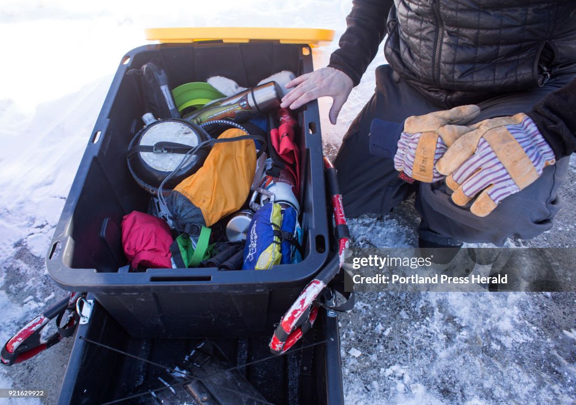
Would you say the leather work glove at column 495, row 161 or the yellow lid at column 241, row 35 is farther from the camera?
The yellow lid.
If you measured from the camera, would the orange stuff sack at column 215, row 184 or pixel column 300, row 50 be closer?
The orange stuff sack at column 215, row 184.
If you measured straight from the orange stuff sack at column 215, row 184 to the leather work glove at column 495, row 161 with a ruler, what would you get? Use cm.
59.2 centimeters.
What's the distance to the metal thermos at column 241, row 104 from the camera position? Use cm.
132.7 centimeters.
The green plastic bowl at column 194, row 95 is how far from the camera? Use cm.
142.9 centimeters.
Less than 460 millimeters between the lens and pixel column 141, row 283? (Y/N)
N.
